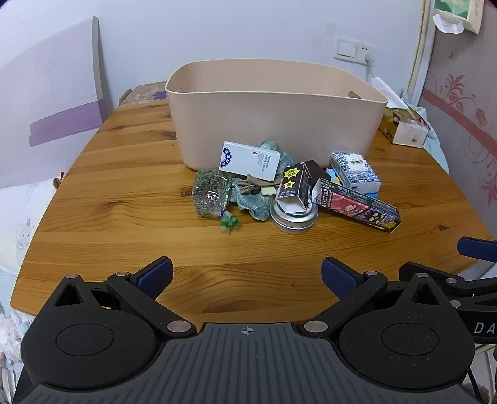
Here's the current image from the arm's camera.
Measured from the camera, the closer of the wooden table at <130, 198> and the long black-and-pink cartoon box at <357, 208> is the long black-and-pink cartoon box.
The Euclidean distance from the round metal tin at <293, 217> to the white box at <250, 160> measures 7.3 centimeters.
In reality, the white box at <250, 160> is 3.0 centimeters wide.
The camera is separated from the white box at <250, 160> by 23.3 centimeters.
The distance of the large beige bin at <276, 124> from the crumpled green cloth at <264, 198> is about 8.4 centimeters.
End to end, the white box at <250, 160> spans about 5.9 centimeters.
